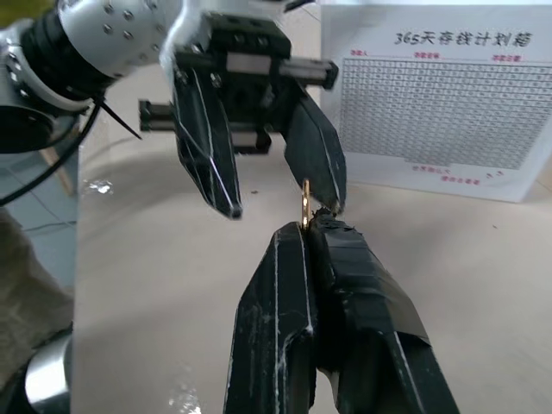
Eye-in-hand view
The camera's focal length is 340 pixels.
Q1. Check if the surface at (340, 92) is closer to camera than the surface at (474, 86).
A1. no

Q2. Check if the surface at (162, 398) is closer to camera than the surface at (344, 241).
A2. no

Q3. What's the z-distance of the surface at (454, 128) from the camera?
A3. The camera is separated from the surface at (454, 128) by 23.5 centimetres.

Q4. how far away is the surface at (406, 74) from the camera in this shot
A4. The surface at (406, 74) lies at roughly 22.0 centimetres from the camera.

